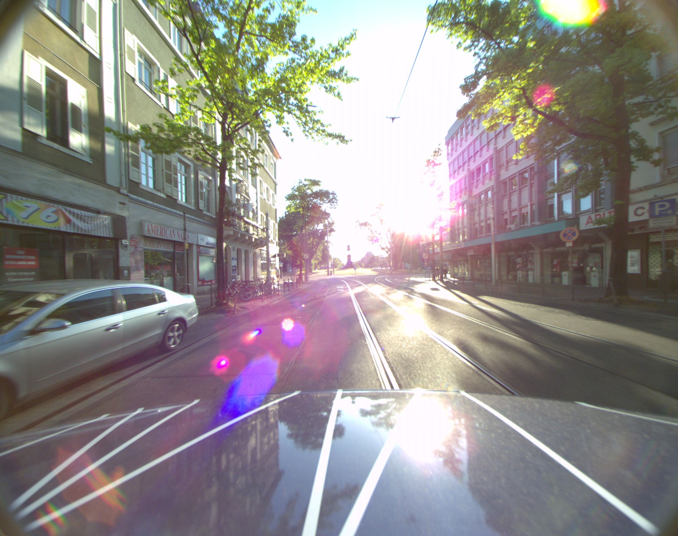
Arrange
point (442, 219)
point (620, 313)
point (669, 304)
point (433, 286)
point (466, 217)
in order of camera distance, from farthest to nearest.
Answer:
point (466, 217) > point (442, 219) > point (433, 286) > point (669, 304) > point (620, 313)

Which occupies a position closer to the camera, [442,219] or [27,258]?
[27,258]

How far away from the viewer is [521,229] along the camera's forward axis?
53.2 ft

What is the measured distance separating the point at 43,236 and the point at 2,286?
1.53m

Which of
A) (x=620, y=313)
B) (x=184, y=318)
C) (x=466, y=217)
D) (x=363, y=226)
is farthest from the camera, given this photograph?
(x=363, y=226)

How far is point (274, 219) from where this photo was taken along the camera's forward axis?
3072 centimetres

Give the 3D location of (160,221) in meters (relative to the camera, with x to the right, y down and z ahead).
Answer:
(-8.55, -2.35, 11.36)

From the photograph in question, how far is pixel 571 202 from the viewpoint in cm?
1590

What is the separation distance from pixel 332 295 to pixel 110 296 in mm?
11277

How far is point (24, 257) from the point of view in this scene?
6.30 metres

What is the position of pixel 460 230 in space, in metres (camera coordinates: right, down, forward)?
(15.41, -5.08, 30.45)

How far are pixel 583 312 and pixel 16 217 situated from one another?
16.0 m

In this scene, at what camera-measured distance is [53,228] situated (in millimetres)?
6806

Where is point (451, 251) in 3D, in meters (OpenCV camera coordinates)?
(12.72, -2.22, 27.32)

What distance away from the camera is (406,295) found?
12.5 meters

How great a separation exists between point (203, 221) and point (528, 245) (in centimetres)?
2366

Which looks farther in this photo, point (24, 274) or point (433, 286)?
point (433, 286)

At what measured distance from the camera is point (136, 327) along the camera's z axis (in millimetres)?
3993

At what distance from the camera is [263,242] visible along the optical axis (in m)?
23.4

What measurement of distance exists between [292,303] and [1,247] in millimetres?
9310

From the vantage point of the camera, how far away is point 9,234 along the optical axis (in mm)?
6494

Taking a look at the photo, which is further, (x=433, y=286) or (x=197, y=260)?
(x=433, y=286)

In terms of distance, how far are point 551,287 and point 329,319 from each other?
43.7ft
